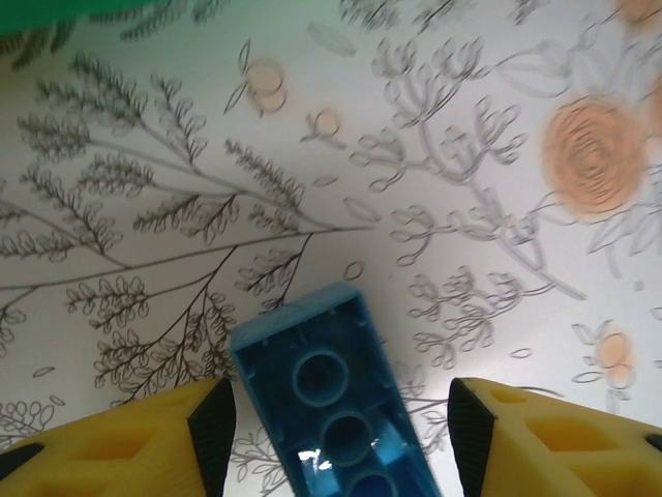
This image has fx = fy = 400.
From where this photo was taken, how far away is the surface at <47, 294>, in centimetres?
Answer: Approximately 9.8 centimetres
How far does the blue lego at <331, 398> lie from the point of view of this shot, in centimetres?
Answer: Approximately 9.2 centimetres
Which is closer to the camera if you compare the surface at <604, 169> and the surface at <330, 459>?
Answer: The surface at <330, 459>
